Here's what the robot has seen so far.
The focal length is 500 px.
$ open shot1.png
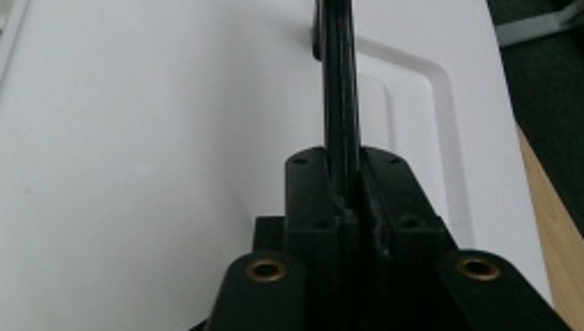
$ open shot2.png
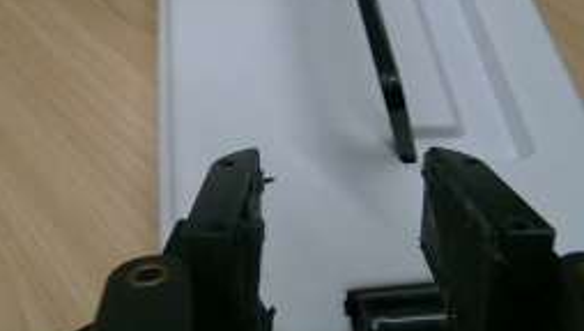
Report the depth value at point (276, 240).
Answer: around 16 cm
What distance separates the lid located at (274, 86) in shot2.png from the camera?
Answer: around 19 cm
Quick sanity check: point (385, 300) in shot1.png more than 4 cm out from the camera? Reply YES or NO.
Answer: YES
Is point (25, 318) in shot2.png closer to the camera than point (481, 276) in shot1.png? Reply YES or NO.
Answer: NO
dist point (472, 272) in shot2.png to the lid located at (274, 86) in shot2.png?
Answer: around 13 cm
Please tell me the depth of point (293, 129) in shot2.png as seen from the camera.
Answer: around 19 cm
